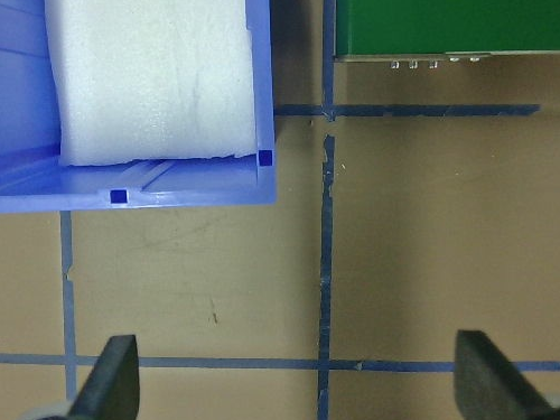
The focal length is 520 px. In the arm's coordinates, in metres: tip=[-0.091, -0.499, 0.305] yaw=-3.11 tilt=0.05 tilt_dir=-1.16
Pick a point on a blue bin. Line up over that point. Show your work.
Blue bin: at (8, 118)
Spot straight below the gripper: (274, 198)
Offset right in the image ≈ -0.188 m
Offset up in the image ≈ 0.075 m
Image right, in the arm's axes = (cos(yaw), sin(yaw)) = (cos(-3.11), sin(-3.11)) = (-1.000, -0.032)
Image up, in the arm's axes = (-sin(yaw), cos(yaw)) = (0.032, -1.000)
Move = offset right × image right + offset up × image up = -0.188 × (-1.000, -0.032) + 0.075 × (0.032, -1.000) = (0.190, -0.069) m
New position = tip + move = (-0.091, -0.499) + (0.190, -0.069) = (0.099, -0.568) m
Distance to move = √(0.190² + (-0.069)²) = 0.202 m
Already lined up (within 0.02 m)? 0.202 ≥ 0.02, so no
